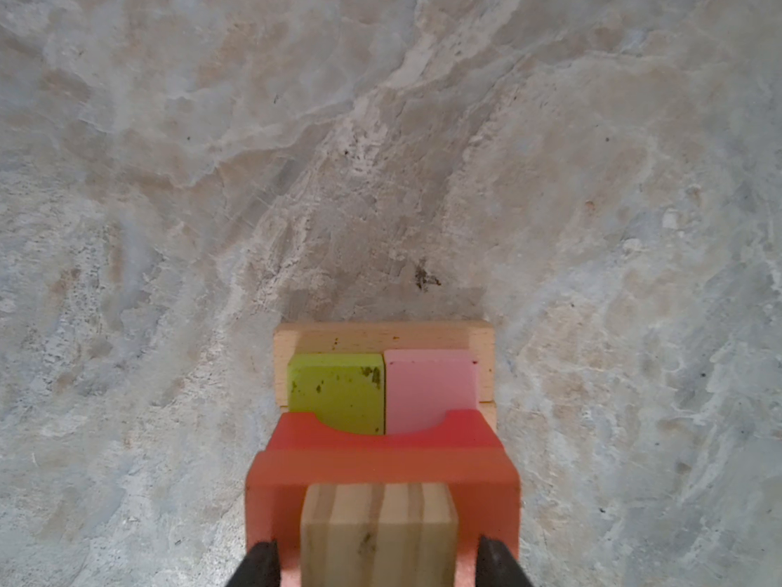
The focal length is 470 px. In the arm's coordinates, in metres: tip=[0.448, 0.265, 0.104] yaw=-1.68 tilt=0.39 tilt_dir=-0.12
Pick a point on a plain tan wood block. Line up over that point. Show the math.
Plain tan wood block: at (380, 531)
Going straight down, the gripper lands at: (372, 569)
Offset right in the picture ≈ 0.002 m
Offset up in the picture ≈ 0.012 m
Picture right, in the arm's axes = (cos(yaw), sin(yaw)) = (cos(-1.68), sin(-1.68)) = (-0.109, -0.994)
Picture up, in the arm's axes = (-sin(yaw), cos(yaw)) = (0.994, -0.109)
Move = offset right * picture right + offset up * picture up = 0.002 * (-0.109, -0.994) + 0.012 * (0.994, -0.109) = (0.012, -0.003) m
Target = tip + move = (0.448, 0.265) + (0.012, -0.003) = (0.460, 0.262) m
Distance to move = sqrt(0.012^2 + (-0.003)^2) = 0.012 m
Lined up to begin with (within 0.02 m)? 0.012 < 0.02, so yes
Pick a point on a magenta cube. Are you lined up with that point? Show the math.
Magenta cube: at (431, 376)
Going straight down, the gripper lands at: (372, 569)
Offset right in the picture ≈ 0.018 m
Offset up in the picture ≈ 0.025 m
Picture right, in the arm's axes = (cos(yaw), sin(yaw)) = (cos(-1.68), sin(-1.68)) = (-0.109, -0.994)
Picture up, in the arm's axes = (-sin(yaw), cos(yaw)) = (0.994, -0.109)
Move = offset right * picture right + offset up * picture up = 0.018 * (-0.109, -0.994) + 0.025 * (0.994, -0.109) = (0.023, -0.021) m
Target = tip + move = (0.448, 0.265) + (0.023, -0.021) = (0.471, 0.244) m
Distance to move = sqrt(0.023^2 + (-0.021)^2) = 0.031 m
Lined up (within 0.02 m)? 0.031 >= 0.02, so no
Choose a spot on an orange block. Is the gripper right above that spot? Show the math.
Orange block: at (473, 464)
Going straight down, the gripper lands at: (372, 569)
Offset right in the picture ≈ 0.024 m
Offset up in the picture ≈ 0.014 m
Picture right, in the arm's axes = (cos(yaw), sin(yaw)) = (cos(-1.68), sin(-1.68)) = (-0.109, -0.994)
Picture up, in the arm's axes = (-sin(yaw), cos(yaw)) = (0.994, -0.109)
Move = offset right * picture right + offset up * picture up = 0.024 * (-0.109, -0.994) + 0.014 * (0.994, -0.109) = (0.011, -0.025) m
Target = tip + move = (0.448, 0.265) + (0.011, -0.025) = (0.459, 0.240) m
Distance to move = sqrt(0.011^2 + (-0.025)^2) = 0.027 m
Lined up (within 0.02 m)? 0.027 >= 0.02, so no
